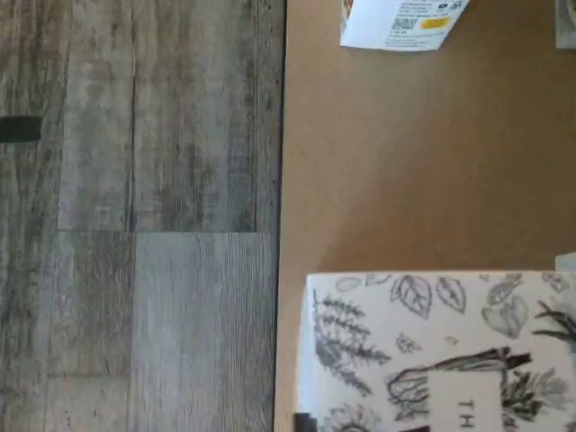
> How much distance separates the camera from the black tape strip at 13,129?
approximately 37.9cm
